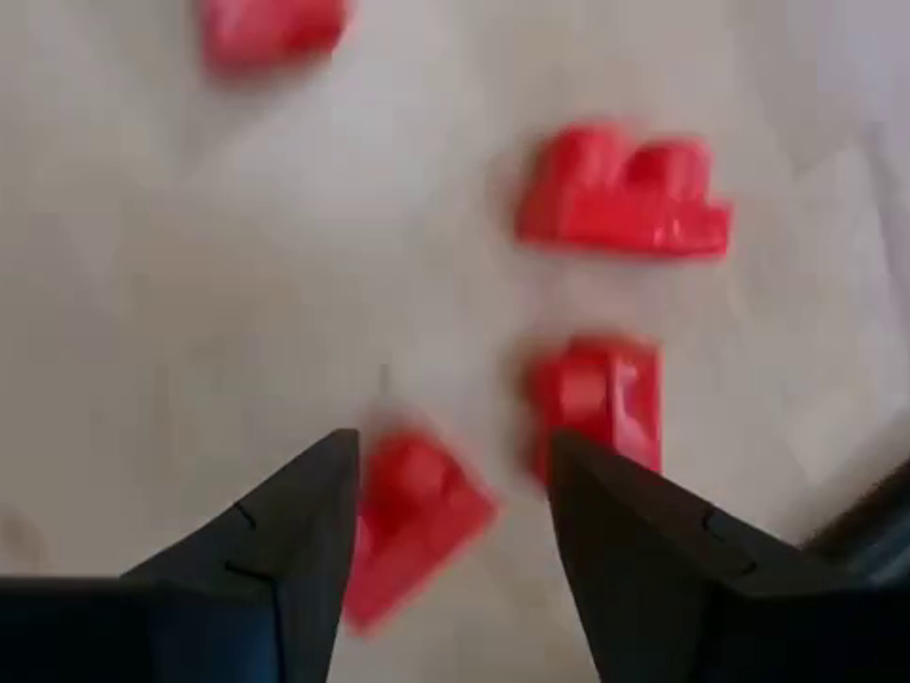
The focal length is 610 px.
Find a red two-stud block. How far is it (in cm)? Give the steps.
Pixel: (617, 192)
Edges: (533, 181), (705, 197)
Apparent span = sqrt((705 - 533)^2 + (197 - 181)^2) = 173 px
Real span: about 5.8 cm
Distance from the camera = focal length * real span / apparent span = 610 * 5.8 / 173 = 20.5 cm
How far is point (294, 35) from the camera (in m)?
0.16
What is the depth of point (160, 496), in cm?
20.8
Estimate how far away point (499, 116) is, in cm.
21.0
